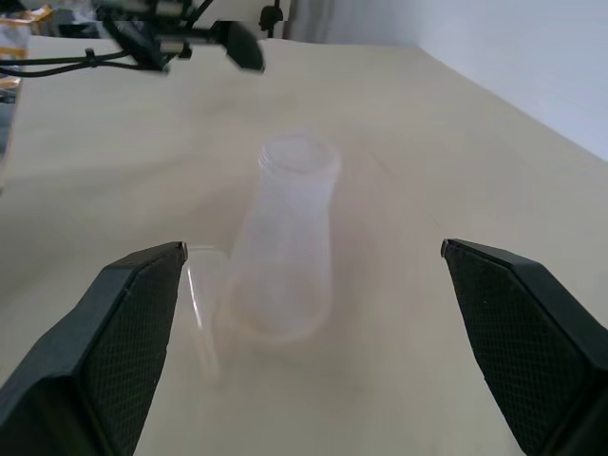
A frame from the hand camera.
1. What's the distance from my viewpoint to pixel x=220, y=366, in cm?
About 23.5 cm.
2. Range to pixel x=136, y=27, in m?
About 0.270 m.
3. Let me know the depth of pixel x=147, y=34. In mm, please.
About 275 mm.
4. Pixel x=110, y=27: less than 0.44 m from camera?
Yes.
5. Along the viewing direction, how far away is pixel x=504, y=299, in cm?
About 7.3 cm.
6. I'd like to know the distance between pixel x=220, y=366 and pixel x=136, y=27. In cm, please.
About 24.7 cm.
